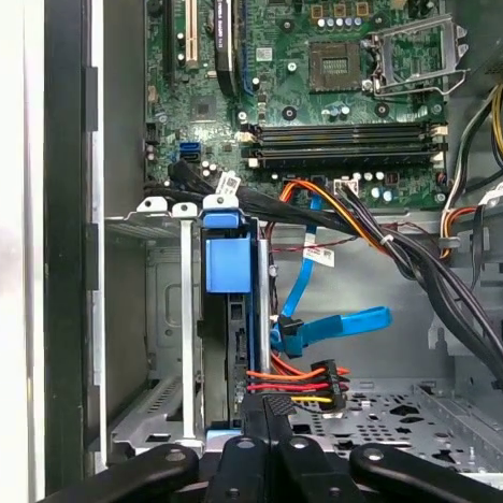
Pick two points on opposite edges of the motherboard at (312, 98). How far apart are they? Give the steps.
Real span ≈ 24.1 cm
Opposite edges: (146, 98), (444, 98)
Span in the image = 444 - 146 = 298 px
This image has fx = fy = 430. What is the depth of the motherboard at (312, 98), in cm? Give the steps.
Depth = focal length · real span / span in the image = 430 · 24.1 / 298 = 34.8 cm
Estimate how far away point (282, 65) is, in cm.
35.2
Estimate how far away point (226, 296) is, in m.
0.213
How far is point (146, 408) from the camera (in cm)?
26.1
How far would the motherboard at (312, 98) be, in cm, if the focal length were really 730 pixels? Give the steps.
Depth = focal length · real span / span in the image = 730 · 24.1 / 298 = 59.0 cm
